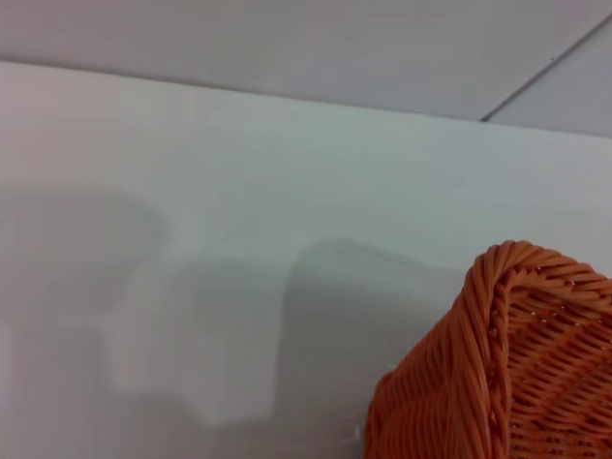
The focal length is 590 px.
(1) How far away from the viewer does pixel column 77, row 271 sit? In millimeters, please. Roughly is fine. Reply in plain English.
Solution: Around 238 mm.
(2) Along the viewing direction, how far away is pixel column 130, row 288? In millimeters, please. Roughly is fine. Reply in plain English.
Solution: About 244 mm from the camera.
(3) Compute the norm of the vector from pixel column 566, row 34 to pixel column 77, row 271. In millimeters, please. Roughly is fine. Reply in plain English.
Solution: It's about 276 mm.
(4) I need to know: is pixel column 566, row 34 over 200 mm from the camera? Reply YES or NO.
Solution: YES.
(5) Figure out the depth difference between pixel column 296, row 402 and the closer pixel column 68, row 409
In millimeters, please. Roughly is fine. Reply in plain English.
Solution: About 40 mm further away.
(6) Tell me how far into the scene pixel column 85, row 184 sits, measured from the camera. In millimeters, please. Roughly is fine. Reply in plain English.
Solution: About 255 mm from the camera.
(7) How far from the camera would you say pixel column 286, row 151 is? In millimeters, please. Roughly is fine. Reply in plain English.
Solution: About 311 mm from the camera.
